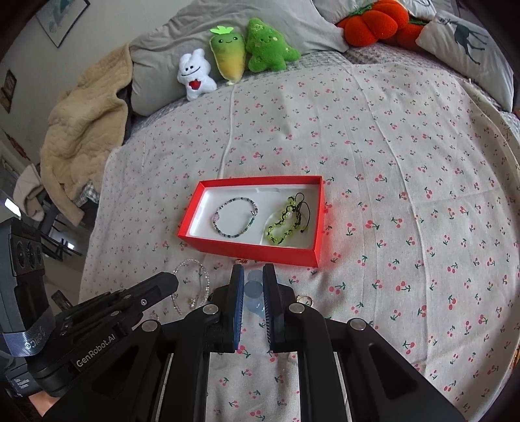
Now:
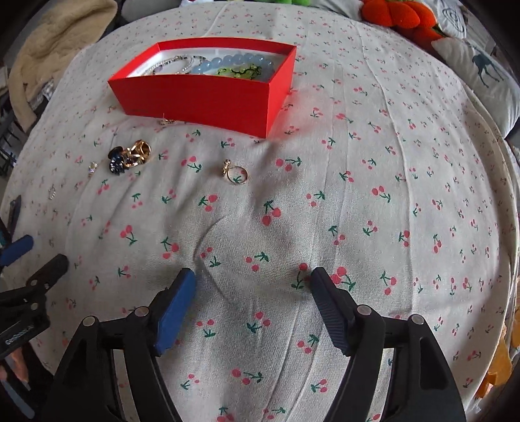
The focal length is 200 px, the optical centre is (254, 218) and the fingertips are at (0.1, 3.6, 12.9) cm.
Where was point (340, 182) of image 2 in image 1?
[373, 291]
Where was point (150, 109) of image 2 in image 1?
[223, 254]
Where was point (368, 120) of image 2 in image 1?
[391, 216]
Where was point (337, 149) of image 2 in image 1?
[369, 262]
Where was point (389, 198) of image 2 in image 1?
[409, 288]
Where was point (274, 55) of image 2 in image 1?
[307, 186]
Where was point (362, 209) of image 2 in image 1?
[389, 304]
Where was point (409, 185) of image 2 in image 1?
[427, 267]
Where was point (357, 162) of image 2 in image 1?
[384, 268]
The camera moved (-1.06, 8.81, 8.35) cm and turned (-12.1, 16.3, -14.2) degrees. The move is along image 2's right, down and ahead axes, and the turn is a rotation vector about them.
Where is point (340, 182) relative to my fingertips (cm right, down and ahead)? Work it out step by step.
Same point in image 1: (373, 291)
Lens distortion: too large to triangulate
Depth by eye: about 14.1 cm
Right of the camera: about 6.6 cm
Down from the camera: about -2.8 cm
From the fingertips = (right, down, depth) - fingertips = (6.6, -2.8, 14.1) - (0.1, 3.6, 12.9) = (6.5, -6.4, 1.2) cm
Would the fingertips close on that exact spot? no
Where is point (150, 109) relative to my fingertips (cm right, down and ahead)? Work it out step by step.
Same point in image 1: (223, 254)
Lens distortion: too large to triangulate
Depth by eye: about 16.7 cm
Right of the camera: about -11.0 cm
Down from the camera: about -11.5 cm
From the fingertips = (right, down, depth) - fingertips = (-11.0, -11.5, 16.7) - (0.1, 3.6, 12.9) = (-11.1, -15.1, 3.8) cm
Would the fingertips close on that exact spot? no
